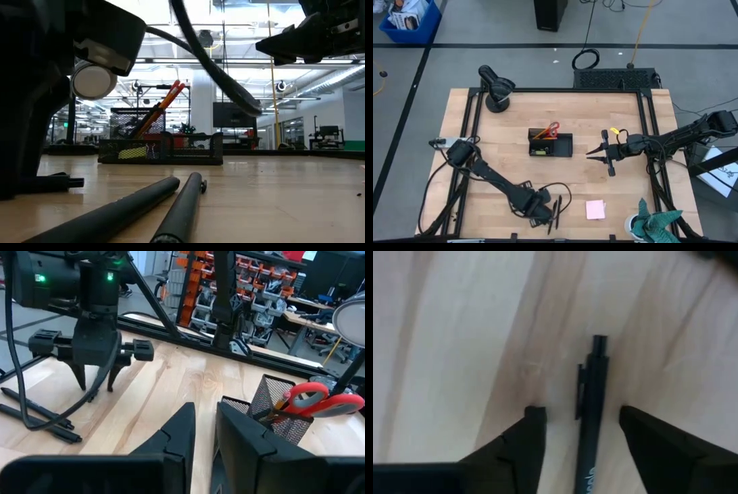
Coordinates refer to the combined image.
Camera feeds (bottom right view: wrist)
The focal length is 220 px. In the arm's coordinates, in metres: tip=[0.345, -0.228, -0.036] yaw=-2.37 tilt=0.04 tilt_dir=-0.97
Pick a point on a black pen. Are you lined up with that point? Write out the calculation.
Black pen: at (591, 413)
Where the gripper would land: (584, 412)
Error right in the image ≈ -0.002 m
Error up in the image ≈ 0.016 m
Image right, in the arm's axes = (cos(yaw), sin(yaw)) = (cos(-2.37), sin(-2.37)) = (-0.717, -0.697)
Image up, in the arm's axes = (-sin(yaw), cos(yaw)) = (0.697, -0.717)
Move = error right × image right + error up × image up = -0.002 × (-0.717, -0.697) + 0.016 × (0.697, -0.717) = (0.013, -0.010) m
New position = tip + move = (0.345, -0.228) + (0.013, -0.010) = (0.358, -0.238) m
Length of the move = √(0.013² + (-0.010)²) = 0.016 m
Lined up (within 0.02 m)? 0.016 < 0.02, so yes
